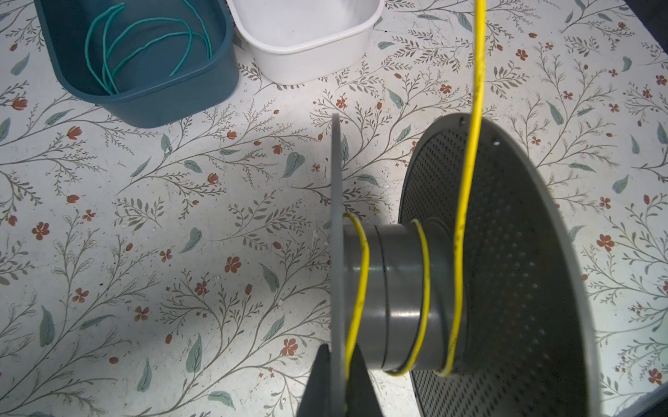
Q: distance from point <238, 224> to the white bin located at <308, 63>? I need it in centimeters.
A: 18.3
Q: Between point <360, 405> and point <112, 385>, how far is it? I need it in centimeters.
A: 28.6
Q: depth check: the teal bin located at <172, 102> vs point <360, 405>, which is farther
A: teal bin located at <172, 102>
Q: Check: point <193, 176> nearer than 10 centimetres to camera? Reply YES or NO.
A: NO
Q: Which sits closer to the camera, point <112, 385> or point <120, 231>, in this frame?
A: point <112, 385>
